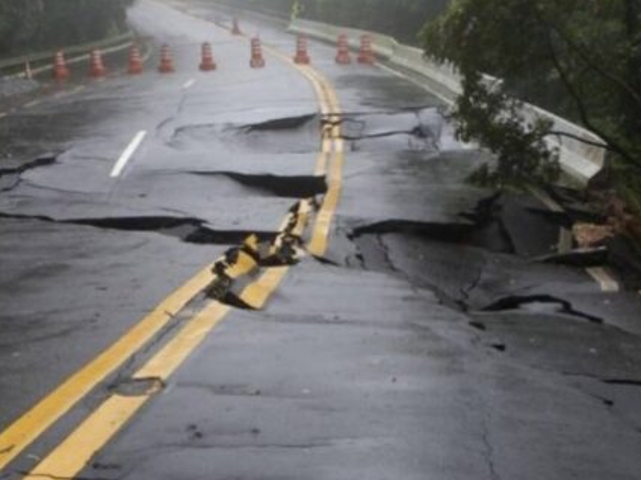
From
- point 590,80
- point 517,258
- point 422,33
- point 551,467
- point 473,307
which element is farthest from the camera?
point 590,80

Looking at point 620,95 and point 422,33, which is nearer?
point 422,33

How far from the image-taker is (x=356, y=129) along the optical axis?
16.6 m

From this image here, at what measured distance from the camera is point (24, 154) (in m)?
14.2

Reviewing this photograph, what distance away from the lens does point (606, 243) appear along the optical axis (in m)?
9.30

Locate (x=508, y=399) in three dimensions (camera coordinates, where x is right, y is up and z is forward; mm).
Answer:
(938, -796, 5215)

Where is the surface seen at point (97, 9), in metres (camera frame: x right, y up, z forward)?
(-9.06, 9.37, 42.02)

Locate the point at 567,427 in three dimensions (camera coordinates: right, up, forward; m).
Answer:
(1.15, -0.88, 4.87)

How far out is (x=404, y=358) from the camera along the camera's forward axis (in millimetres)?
5798

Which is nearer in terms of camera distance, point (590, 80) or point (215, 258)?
point (215, 258)

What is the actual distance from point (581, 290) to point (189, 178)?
558 cm

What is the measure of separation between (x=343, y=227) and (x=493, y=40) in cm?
359

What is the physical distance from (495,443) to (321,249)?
4522 mm

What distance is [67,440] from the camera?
440 centimetres

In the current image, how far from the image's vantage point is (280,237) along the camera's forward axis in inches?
360

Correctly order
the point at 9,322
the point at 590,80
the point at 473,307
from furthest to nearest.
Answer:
the point at 590,80 → the point at 473,307 → the point at 9,322

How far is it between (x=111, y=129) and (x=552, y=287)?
10.5 meters

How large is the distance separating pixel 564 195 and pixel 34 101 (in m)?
14.0

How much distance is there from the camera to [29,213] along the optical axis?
10568mm

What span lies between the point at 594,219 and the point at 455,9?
3.14 metres

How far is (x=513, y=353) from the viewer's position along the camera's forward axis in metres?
6.27

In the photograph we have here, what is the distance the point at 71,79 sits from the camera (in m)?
29.0

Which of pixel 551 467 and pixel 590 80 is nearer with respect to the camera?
pixel 551 467
